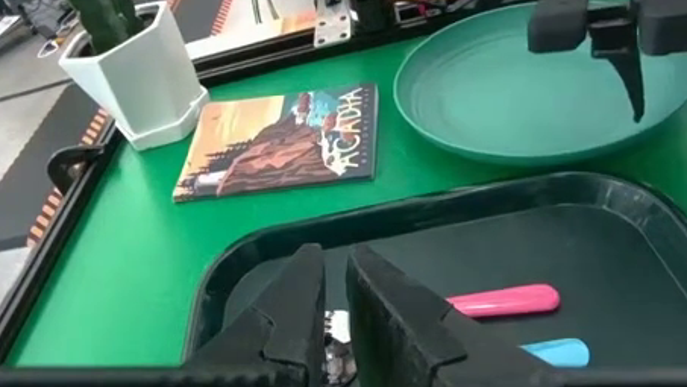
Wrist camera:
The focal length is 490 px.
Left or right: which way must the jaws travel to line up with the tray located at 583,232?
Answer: My answer: right.
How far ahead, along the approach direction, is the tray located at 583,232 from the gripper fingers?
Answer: About 8.6 inches, forward only.
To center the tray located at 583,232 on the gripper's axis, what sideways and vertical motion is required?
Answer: Move the gripper 7.8 inches to the right and 3.9 inches down.
